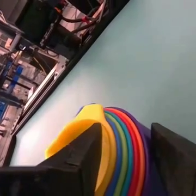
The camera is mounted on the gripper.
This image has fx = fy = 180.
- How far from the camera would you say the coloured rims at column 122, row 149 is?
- Roughly 3.7 inches.
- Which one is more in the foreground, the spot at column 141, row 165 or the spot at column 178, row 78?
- It's the spot at column 141, row 165.
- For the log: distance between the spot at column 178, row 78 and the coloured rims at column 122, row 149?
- roughly 3.1 inches
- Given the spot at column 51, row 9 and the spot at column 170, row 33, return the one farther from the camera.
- The spot at column 51, row 9 is further.
